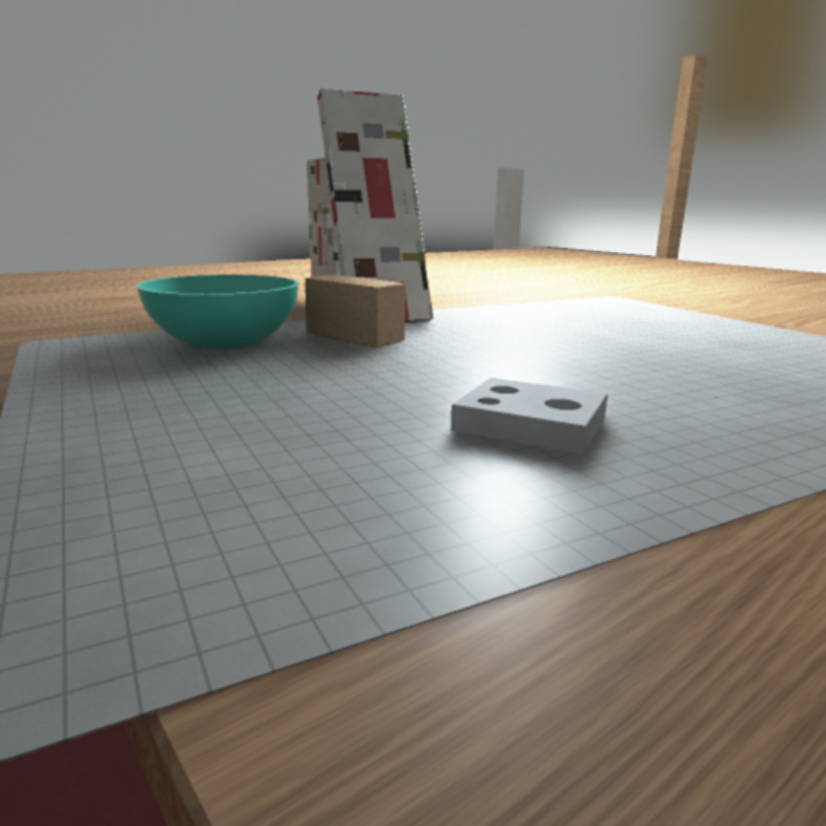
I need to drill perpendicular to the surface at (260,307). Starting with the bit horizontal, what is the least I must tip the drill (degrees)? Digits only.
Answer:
17
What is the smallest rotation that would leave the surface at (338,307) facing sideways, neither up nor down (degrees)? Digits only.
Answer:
0
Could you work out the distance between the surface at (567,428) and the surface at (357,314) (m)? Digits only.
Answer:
0.236
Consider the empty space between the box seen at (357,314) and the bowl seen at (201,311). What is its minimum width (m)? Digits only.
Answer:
0.009
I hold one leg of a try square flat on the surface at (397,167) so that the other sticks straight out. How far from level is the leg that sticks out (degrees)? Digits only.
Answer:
23
